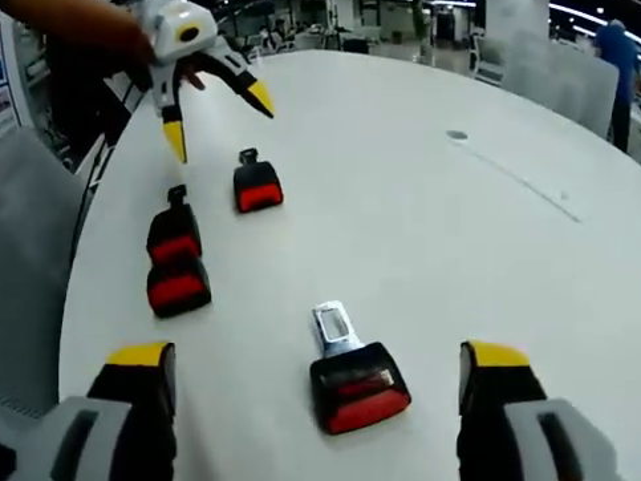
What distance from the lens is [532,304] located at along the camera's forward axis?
18.1cm

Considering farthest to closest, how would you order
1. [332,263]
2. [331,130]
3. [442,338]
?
[331,130]
[332,263]
[442,338]

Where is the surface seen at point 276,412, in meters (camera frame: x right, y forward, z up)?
(-0.025, 0.147, -0.106)

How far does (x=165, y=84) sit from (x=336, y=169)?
235 millimetres

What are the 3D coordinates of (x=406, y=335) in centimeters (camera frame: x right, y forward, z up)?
(6.0, 18.1, -6.6)

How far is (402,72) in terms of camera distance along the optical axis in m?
0.842

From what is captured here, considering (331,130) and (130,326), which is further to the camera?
(331,130)

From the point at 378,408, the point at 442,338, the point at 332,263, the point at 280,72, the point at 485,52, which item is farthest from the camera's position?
the point at 485,52

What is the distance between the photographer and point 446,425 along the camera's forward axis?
0.131 m

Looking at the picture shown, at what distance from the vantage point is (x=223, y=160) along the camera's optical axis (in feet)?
1.281

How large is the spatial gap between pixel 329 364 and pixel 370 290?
80 mm

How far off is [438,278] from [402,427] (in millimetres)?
121

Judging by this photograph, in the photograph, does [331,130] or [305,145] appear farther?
[331,130]

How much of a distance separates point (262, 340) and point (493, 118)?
616mm

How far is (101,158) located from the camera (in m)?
0.705

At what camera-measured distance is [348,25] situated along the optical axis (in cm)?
505.0

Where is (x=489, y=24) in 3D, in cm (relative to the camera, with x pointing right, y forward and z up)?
(306.9, 315.9, 370.7)

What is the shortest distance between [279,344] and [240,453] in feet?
0.265

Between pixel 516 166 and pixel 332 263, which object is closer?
pixel 332 263

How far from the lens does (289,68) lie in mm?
973

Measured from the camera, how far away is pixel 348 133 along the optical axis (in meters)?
0.425

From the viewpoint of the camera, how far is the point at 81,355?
6.38 inches

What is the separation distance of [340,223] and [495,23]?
5.534 meters
